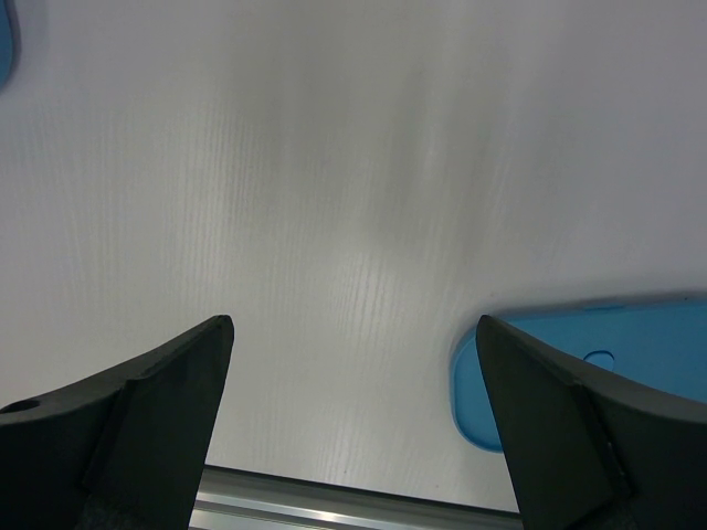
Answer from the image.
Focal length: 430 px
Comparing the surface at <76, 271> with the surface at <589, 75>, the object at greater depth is the surface at <76, 271>.
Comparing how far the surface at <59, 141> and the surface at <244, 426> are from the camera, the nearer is the surface at <59, 141>.
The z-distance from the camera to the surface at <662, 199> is 24 centimeters.
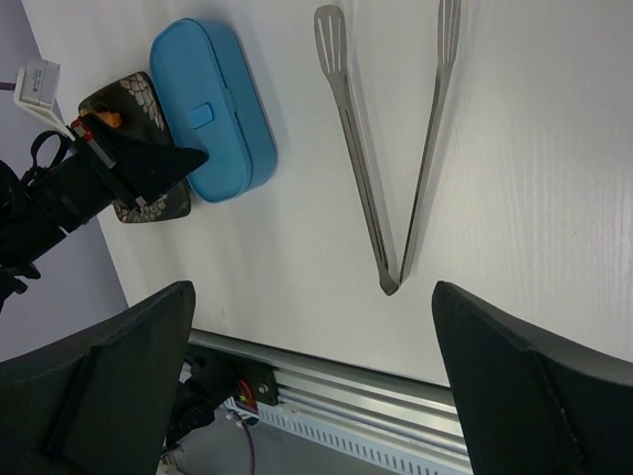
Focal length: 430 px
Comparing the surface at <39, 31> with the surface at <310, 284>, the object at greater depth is the surface at <39, 31>.
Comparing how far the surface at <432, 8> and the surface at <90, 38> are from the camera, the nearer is the surface at <432, 8>.
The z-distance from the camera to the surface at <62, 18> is 62 centimeters.
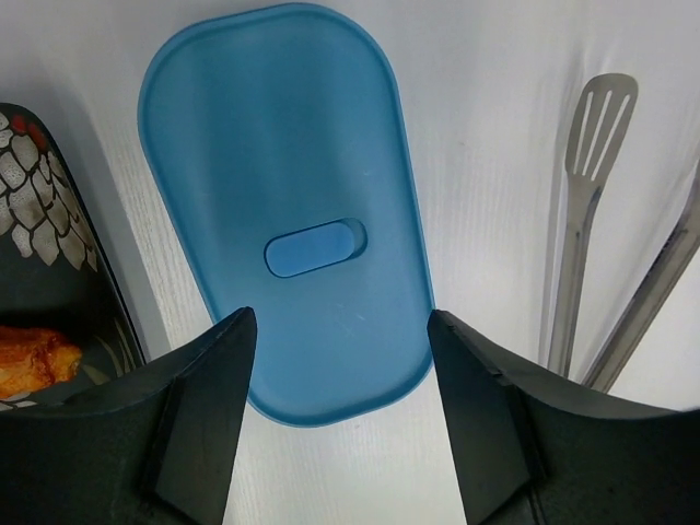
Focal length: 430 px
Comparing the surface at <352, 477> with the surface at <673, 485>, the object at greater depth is the surface at <352, 477>.
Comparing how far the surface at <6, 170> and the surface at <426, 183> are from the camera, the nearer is the surface at <6, 170>.
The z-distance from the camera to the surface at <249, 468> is 29 centimeters.
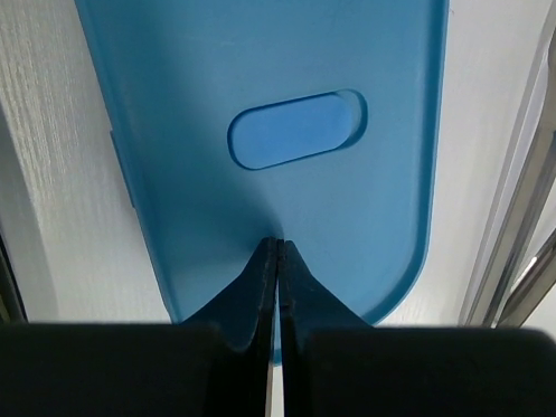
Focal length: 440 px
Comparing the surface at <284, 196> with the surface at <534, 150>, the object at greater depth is the surface at <534, 150>.
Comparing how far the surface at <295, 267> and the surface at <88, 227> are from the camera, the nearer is the surface at <295, 267>.
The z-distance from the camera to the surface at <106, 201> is 17 centimeters.
